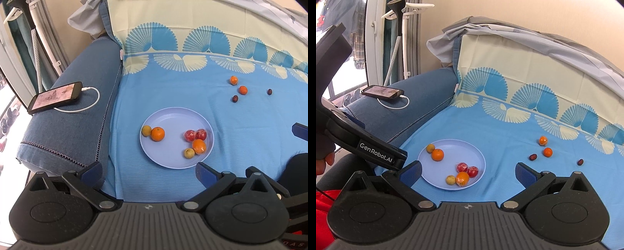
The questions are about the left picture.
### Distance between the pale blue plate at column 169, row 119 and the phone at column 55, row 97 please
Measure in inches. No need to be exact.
13 inches

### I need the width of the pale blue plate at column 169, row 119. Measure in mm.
199 millimeters

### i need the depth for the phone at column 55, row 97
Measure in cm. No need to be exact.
30 centimeters

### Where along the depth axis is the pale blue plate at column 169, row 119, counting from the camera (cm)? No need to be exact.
42 centimeters

